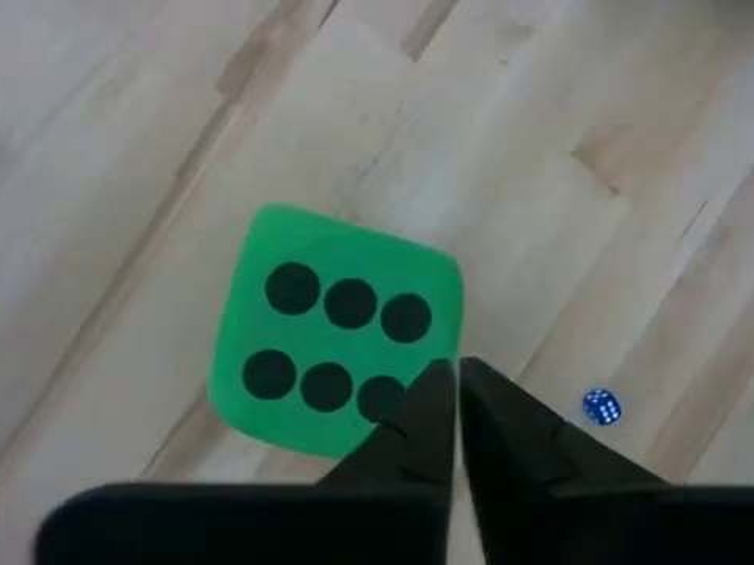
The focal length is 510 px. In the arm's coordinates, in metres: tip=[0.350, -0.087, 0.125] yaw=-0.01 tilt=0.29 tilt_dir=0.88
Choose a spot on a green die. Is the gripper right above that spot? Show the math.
Green die: pixel (341, 319)
Where the gripper would land: (410, 324)
Gap right in the picture ≈ -0.022 m
Gap up in the picture ≈ 0.003 m
Picture right, in the arm's axes = (cos(yaw), sin(yaw)) = (cos(-0.01), sin(-0.01)) = (1.000, -0.010)
Picture up, in the arm's axes = (-sin(yaw), cos(yaw)) = (0.010, 1.000)
Move = gap right * picture right + gap up * picture up = -0.022 * (1.000, -0.010) + 0.003 * (0.010, 1.000) = (-0.022, 0.003) m
Target = tip + move = (0.350, -0.087) + (-0.022, 0.003) = (0.328, -0.084) m
Length of the move = sqrt((-0.022)^2 + 0.003^2) = 0.022 m
Lined up (within 0.02 m)? 0.022 >= 0.02, so no
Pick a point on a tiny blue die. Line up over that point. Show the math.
Tiny blue die: pixel (600, 402)
Where the gripper would land: (410, 324)
Gap right in the picture ≈ 0.113 m
Gap up in the picture ≈ -0.060 m
Picture right, in the arm's axes = (cos(yaw), sin(yaw)) = (cos(-0.01), sin(-0.01)) = (1.000, -0.010)
Picture up, in the arm's axes = (-sin(yaw), cos(yaw)) = (0.010, 1.000)
Move = gap right * picture right + gap up * picture up = 0.113 * (1.000, -0.010) + (-0.060) * (0.010, 1.000) = (0.112, -0.061) m
Target = tip + move = (0.350, -0.087) + (0.112, -0.061) = (0.462, -0.148) m
Length of the move = sqrt(0.112^2 + (-0.061)^2) = 0.128 m
Lined up before moving (within 0.02 m)? 0.128 >= 0.02, so no
